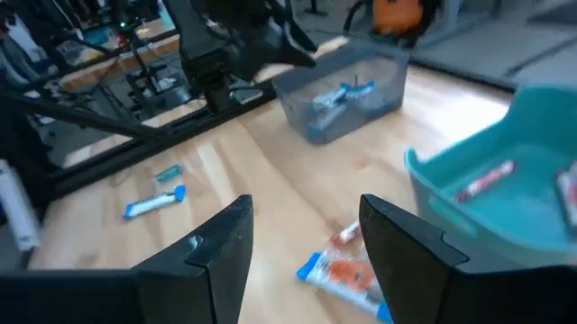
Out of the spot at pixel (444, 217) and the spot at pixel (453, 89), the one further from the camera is the spot at pixel (453, 89).
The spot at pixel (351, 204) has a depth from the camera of 13.9 inches.
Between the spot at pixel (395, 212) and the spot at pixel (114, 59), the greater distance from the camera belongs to the spot at pixel (114, 59).
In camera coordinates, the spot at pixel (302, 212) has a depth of 14.3 inches.
